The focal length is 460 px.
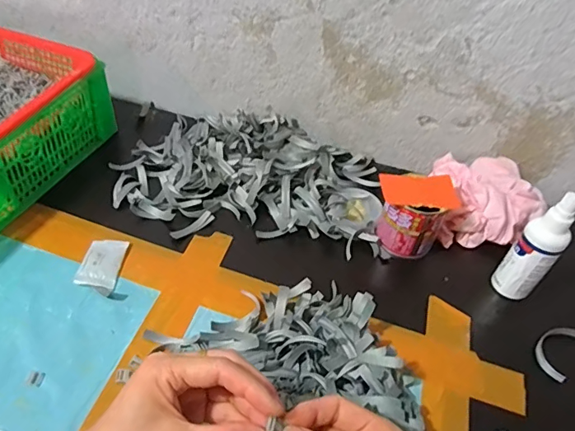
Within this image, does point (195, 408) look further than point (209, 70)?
No

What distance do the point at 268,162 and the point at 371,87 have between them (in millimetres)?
162

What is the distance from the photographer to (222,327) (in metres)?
0.43

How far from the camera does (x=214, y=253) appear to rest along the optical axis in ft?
1.66

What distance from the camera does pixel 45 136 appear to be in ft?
1.75

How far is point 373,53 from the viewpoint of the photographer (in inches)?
22.49

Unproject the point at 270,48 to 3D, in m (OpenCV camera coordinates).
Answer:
(-0.023, -0.212, 0.603)

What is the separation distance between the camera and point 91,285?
44.7 centimetres

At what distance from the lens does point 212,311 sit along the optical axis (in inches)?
17.65

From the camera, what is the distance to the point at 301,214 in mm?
548

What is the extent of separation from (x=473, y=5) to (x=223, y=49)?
0.30m

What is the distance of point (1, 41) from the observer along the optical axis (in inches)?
23.63

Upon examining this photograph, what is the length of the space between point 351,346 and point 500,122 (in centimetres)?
35.1

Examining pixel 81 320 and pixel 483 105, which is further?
pixel 483 105

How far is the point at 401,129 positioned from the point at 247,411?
0.44m

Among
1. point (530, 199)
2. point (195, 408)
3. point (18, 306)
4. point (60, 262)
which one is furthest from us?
point (530, 199)

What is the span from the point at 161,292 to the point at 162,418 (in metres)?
0.20

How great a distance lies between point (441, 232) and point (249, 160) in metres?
0.24

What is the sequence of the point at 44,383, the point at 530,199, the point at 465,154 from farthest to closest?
1. the point at 465,154
2. the point at 530,199
3. the point at 44,383

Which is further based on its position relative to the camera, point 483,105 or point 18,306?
point 483,105

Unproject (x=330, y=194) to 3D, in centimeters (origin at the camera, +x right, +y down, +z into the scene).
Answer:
(5.2, -2.5, 57.3)

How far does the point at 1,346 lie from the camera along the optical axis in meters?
0.39

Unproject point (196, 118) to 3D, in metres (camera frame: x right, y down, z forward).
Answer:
(-0.136, -0.142, 0.685)
